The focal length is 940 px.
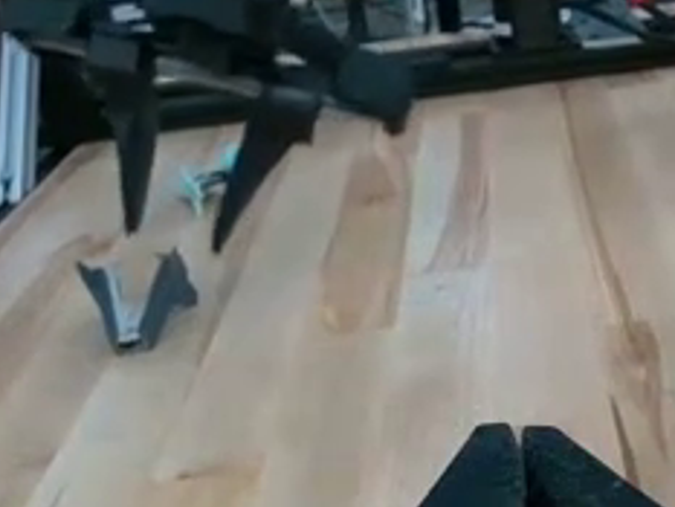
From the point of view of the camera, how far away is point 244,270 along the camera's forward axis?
51.0 cm

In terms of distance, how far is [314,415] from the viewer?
1.240 feet

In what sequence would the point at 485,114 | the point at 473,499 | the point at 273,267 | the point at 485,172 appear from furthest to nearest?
the point at 485,114
the point at 485,172
the point at 273,267
the point at 473,499

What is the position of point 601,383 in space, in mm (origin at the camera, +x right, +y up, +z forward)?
(103, -51, 358)

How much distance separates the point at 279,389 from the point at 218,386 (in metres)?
0.03

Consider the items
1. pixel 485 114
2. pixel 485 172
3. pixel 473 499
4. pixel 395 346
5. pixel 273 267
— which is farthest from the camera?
pixel 485 114

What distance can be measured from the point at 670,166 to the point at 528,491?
477 millimetres

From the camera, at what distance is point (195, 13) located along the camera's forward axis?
39.2 centimetres

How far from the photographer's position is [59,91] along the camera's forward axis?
0.75m

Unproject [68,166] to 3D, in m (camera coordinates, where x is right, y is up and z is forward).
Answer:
(-0.194, 0.062, 0.726)

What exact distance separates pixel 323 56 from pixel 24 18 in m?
0.13

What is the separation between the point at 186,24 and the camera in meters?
0.41

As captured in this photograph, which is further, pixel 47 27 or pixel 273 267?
pixel 273 267

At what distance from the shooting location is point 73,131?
761mm

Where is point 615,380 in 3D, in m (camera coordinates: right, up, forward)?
(0.109, -0.050, 0.357)

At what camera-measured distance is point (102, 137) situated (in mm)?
767

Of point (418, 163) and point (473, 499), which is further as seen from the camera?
point (418, 163)

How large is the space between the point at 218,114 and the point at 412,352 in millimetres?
391

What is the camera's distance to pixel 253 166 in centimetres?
45.9

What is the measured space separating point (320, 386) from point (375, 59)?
153mm

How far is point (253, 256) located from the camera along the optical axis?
524mm

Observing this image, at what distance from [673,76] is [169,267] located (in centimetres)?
39.9

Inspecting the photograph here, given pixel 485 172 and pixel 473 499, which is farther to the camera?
pixel 485 172
